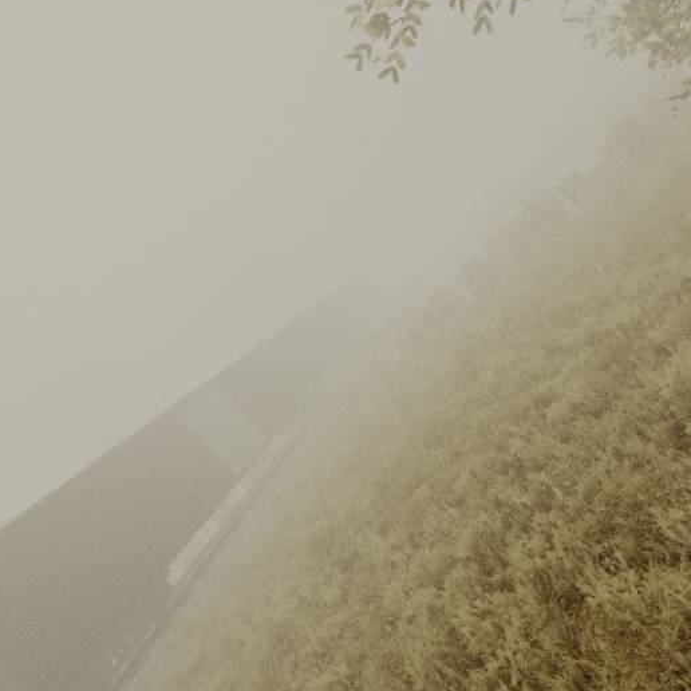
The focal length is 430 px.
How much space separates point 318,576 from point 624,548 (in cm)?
571

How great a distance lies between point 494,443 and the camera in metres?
6.68

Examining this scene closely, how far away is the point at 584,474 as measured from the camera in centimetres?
452

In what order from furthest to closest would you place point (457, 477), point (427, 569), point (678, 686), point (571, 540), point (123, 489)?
point (123, 489) > point (457, 477) > point (427, 569) > point (571, 540) > point (678, 686)

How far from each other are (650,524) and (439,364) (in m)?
9.20

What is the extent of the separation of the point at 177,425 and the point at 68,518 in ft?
15.6

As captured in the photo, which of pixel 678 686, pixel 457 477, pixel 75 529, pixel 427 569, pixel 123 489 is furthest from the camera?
pixel 123 489

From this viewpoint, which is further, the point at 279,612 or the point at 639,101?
the point at 639,101

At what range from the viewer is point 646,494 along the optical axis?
145 inches

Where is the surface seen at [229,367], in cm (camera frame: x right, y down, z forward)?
(-517, 106, 1937)

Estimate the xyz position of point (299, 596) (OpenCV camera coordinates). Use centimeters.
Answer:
(-84, 459, 756)

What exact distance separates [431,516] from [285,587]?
375cm

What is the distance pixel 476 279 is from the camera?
57.0 feet

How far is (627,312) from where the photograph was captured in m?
6.33

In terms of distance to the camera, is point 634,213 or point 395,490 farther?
point 634,213

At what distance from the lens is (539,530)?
458cm

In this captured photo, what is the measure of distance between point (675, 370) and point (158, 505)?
13594mm

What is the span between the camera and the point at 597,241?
36.2 ft

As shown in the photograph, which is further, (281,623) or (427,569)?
(281,623)

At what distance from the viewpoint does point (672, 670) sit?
273 cm

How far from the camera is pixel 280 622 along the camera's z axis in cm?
791

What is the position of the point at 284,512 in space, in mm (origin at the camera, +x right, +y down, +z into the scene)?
(-1777, 4931, 12357)
